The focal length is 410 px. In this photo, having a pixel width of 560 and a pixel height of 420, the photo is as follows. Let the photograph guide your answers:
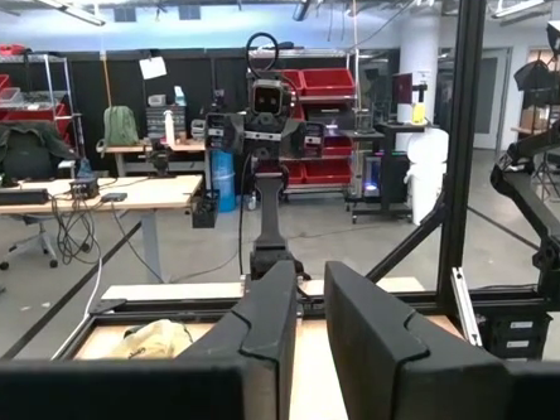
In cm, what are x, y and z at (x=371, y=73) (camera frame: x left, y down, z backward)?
(-104.0, -154.8, -465.2)

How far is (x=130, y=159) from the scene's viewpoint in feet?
13.65

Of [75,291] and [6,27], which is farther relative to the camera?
[6,27]

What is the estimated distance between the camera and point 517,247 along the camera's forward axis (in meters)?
3.52

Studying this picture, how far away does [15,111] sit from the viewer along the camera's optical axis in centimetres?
423.8

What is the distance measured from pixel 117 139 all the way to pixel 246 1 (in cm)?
231.8

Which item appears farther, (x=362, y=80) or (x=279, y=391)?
(x=362, y=80)

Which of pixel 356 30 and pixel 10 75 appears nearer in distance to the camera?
pixel 10 75

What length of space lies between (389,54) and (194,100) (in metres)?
2.36

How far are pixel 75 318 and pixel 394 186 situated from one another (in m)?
3.09

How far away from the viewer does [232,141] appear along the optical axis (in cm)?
60.2

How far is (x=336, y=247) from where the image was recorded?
3571 mm

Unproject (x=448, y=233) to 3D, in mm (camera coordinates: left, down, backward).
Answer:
(-330, 47, -802)

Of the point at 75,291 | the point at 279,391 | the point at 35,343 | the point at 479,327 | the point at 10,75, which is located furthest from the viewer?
the point at 10,75

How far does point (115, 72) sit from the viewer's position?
180.12 inches

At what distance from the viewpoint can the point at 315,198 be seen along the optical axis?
5.07 metres

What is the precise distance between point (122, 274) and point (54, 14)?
3.67 meters

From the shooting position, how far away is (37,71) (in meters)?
4.44

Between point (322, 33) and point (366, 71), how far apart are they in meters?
0.83

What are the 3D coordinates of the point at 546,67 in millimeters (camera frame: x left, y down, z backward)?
(-3143, -1679, -4811)

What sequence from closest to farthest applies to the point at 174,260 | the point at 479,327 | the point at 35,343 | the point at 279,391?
the point at 279,391 < the point at 479,327 < the point at 35,343 < the point at 174,260

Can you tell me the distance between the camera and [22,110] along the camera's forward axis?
4.23 m

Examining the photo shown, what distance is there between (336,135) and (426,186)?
45.11 inches
